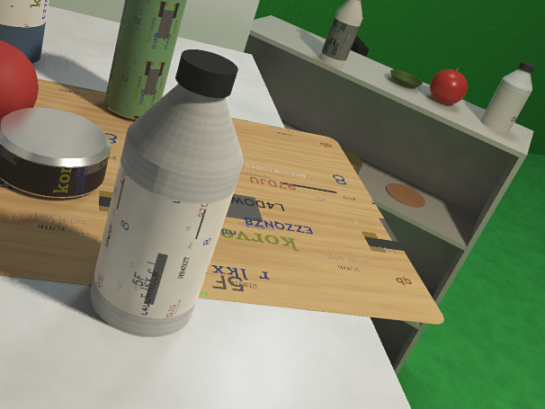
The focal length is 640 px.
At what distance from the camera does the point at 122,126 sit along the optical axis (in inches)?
23.38

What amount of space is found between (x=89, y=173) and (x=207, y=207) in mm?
162

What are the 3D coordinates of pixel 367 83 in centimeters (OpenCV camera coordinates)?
(21.6, -27.7, 147.8)

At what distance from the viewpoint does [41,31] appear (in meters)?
0.64

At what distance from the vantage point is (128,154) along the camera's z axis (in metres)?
0.34

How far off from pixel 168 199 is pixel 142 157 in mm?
25

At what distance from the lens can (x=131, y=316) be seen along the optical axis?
37.1cm

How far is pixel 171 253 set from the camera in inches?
13.75

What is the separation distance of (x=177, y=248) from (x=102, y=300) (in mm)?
65

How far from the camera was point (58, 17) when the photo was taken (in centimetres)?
78.1

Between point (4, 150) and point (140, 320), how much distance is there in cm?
17.1

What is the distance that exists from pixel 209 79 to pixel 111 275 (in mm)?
128

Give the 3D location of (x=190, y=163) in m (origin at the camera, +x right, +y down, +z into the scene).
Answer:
(-0.042, -0.021, 0.324)

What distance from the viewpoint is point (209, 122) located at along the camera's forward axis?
1.072 ft

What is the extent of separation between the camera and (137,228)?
34.3 centimetres

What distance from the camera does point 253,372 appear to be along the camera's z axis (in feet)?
1.26

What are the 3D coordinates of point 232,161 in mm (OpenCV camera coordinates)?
(-21, -23, 340)
